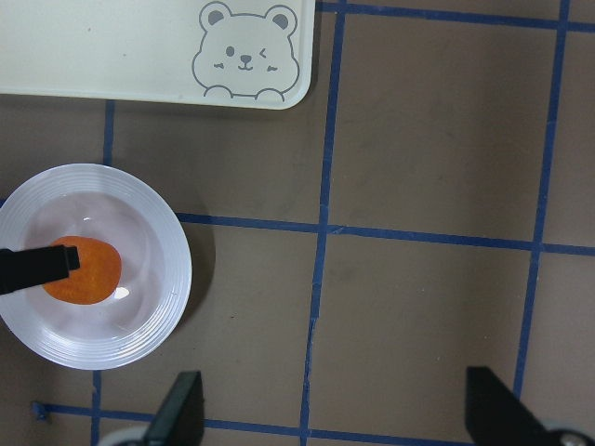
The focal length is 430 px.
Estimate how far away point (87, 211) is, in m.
0.473
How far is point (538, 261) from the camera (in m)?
0.481
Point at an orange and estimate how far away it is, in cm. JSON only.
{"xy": [91, 283], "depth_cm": 42.9}
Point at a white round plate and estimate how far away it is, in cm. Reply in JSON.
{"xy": [98, 202], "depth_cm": 46.6}
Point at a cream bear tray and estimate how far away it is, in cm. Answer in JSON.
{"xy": [236, 53], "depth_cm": 46.7}
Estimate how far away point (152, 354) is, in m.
0.501
